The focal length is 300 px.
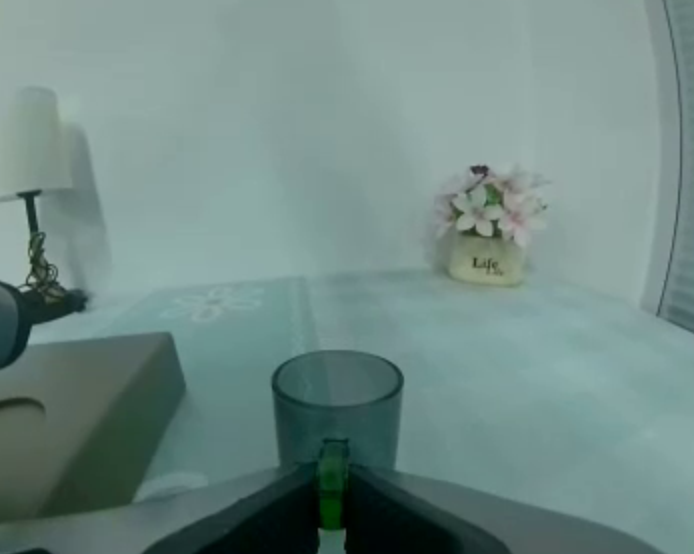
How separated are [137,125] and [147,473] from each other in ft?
1.812

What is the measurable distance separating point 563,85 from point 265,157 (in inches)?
21.92

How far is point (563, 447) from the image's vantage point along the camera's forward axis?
0.136 m

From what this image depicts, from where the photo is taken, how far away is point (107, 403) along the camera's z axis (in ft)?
0.368

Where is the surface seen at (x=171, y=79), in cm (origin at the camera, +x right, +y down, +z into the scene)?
(-29.3, -34.7, 43.5)

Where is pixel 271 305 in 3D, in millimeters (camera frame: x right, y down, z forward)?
(-102, 37, 398)

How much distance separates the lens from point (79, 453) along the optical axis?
8.2 centimetres

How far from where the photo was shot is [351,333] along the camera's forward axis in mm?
303

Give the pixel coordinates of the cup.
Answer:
[339, 395]

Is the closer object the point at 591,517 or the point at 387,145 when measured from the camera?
the point at 591,517

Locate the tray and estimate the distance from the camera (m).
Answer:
[77, 387], 0.124 m

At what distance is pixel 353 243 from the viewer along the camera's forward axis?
55.1 centimetres

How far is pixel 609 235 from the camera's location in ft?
1.364

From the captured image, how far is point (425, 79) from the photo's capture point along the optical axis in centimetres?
50.1

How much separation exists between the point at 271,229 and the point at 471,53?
0.502m

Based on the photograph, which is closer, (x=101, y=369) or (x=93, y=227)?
(x=101, y=369)

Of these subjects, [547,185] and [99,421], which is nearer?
[99,421]

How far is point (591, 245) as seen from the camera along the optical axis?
452 millimetres

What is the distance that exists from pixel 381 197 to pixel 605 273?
1.343 ft
